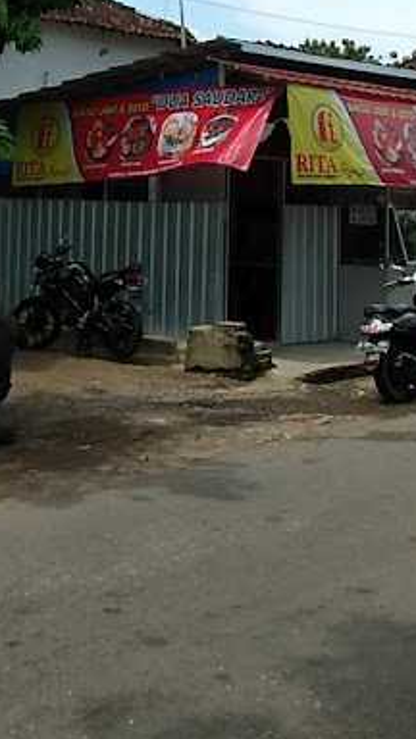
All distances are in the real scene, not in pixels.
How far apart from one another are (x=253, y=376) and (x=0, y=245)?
510 centimetres

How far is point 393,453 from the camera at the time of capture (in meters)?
9.48

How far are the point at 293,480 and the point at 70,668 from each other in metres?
3.77

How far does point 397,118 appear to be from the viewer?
1525 centimetres

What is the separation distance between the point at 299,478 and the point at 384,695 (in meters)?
3.84

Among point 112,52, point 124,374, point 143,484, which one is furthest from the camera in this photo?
point 112,52

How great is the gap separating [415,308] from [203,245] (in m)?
2.84

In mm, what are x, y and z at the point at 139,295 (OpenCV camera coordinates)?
(-786, -855, 14456)

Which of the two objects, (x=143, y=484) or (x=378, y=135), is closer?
(x=143, y=484)

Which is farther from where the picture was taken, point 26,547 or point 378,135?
point 378,135

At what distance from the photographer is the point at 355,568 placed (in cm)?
630

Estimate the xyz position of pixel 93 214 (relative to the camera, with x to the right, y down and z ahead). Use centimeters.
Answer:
(-142, -192, 1542)

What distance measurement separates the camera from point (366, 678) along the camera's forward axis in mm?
4881

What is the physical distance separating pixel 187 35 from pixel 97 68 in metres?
3.61

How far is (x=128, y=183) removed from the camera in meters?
15.9

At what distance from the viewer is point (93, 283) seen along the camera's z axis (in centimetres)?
1441

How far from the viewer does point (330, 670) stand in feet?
16.2

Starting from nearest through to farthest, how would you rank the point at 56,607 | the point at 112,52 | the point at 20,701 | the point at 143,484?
the point at 20,701, the point at 56,607, the point at 143,484, the point at 112,52

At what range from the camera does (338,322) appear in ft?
51.8

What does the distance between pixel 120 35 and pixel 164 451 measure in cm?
1799

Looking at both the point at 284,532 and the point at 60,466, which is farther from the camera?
the point at 60,466

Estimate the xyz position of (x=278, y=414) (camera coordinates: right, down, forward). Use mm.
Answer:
(614, 381, 11364)

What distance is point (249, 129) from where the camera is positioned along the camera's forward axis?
43.5 ft
